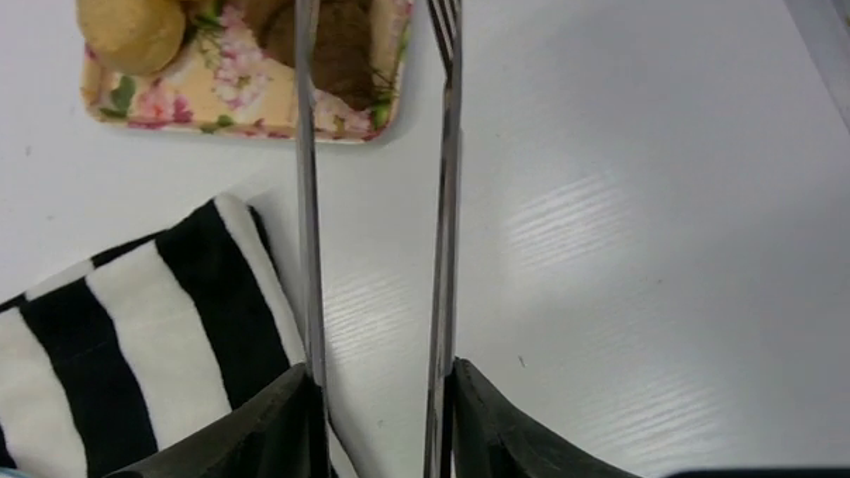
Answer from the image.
Suppose a robot drags the striped cloth at 79,377 a little to the right. Relative to the image, is that toward the centre or away from the centre?
=> toward the centre
To centre the striped cloth at 79,377 by trimming the frame, which side should I trim, right or left?
=> right
